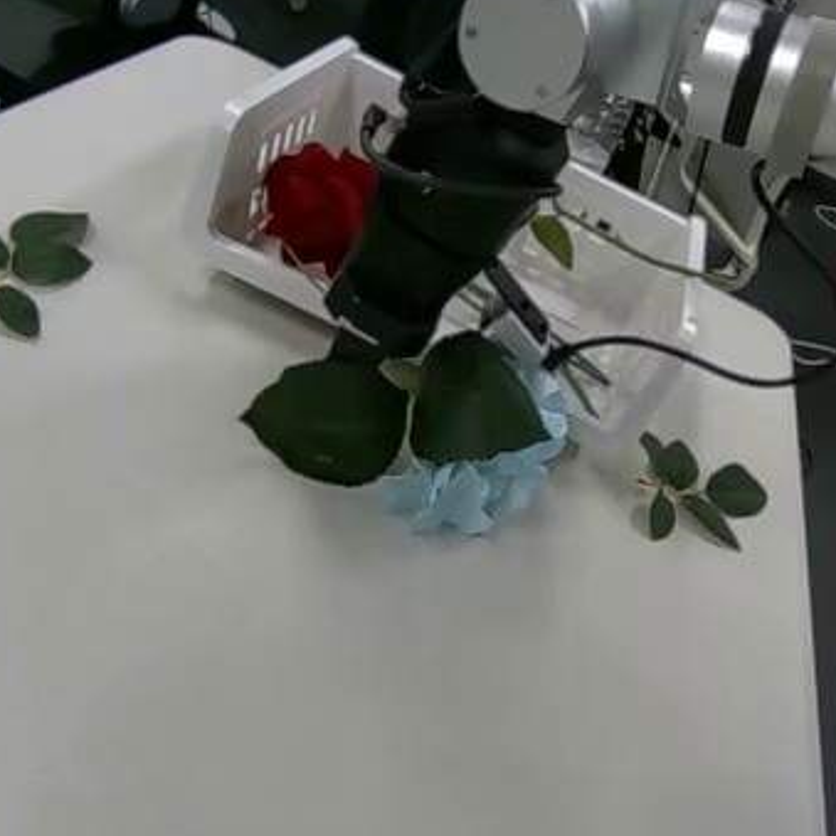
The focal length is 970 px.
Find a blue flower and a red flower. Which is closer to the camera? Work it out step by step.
Blue flower: pixel (477, 479), depth ≈ 60.1 cm
Red flower: pixel (319, 203), depth ≈ 70.0 cm
Depths: 60.1 < 70.0
Closer: blue flower
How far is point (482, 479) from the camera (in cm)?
60.5
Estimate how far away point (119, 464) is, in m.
0.55
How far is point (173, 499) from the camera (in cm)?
54.6
